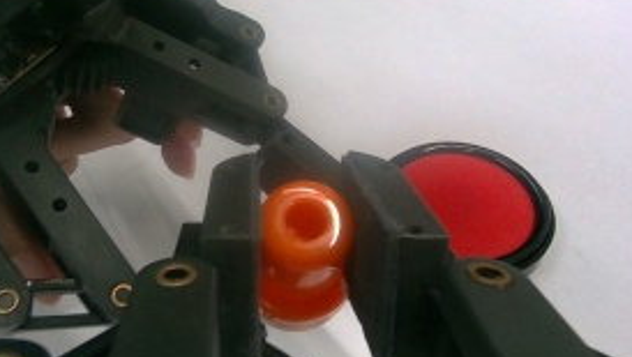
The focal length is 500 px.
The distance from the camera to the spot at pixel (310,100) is 27.4 cm.
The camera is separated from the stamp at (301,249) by 9.0 cm.
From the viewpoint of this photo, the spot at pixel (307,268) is 9.1 cm away.
